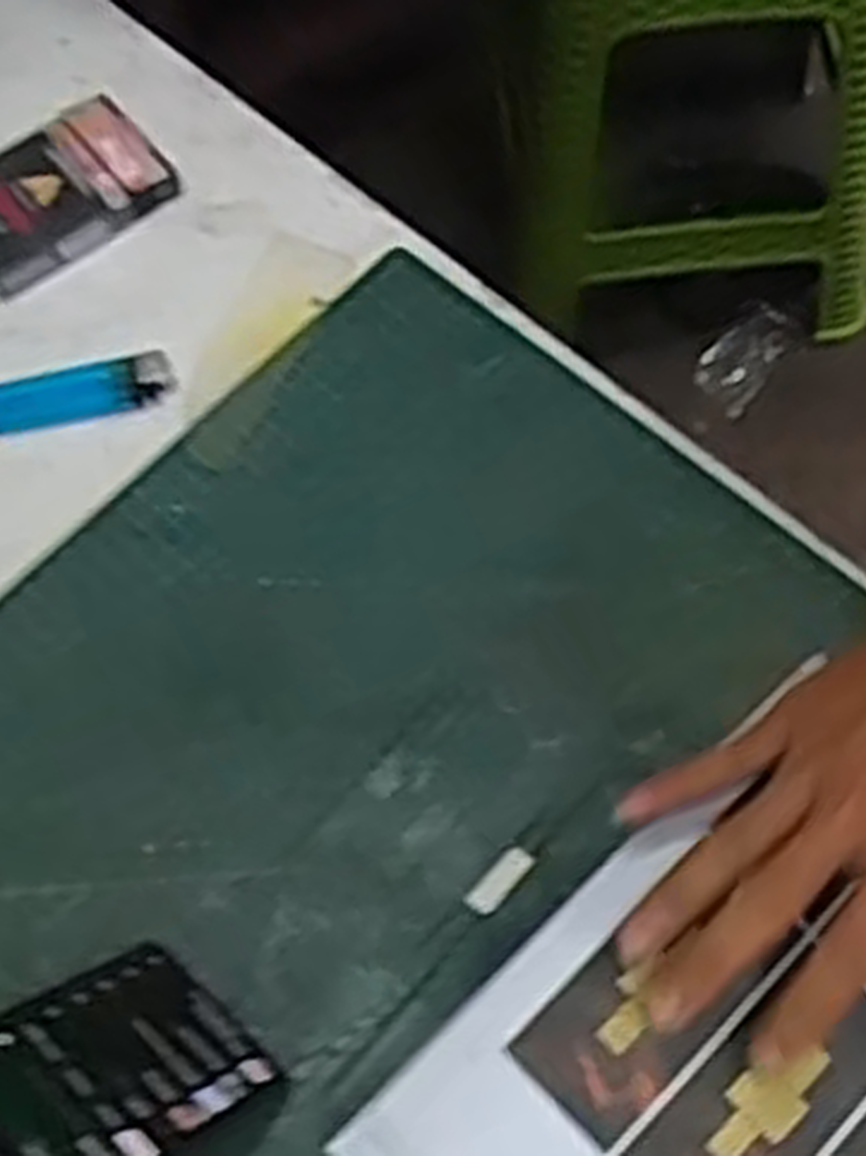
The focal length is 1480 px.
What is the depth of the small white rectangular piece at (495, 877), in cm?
57.2
